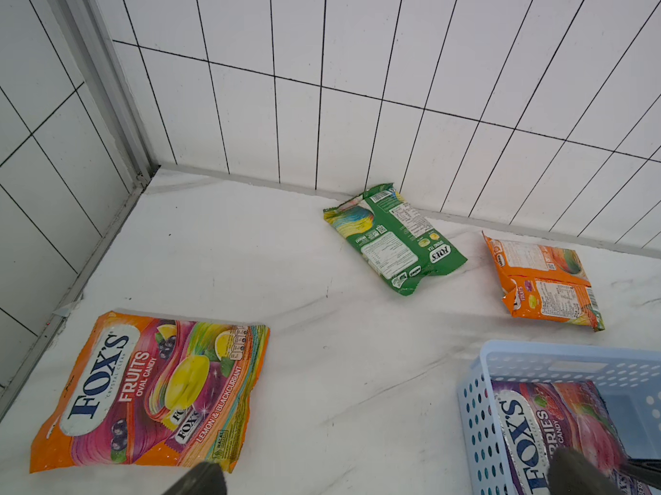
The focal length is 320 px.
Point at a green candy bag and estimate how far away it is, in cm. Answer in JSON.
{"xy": [405, 248], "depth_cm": 44.3}
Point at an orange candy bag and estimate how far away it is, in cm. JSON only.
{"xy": [542, 274], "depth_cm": 46.2}
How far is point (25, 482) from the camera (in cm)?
26.1
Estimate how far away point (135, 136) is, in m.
0.441
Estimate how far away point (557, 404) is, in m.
0.330
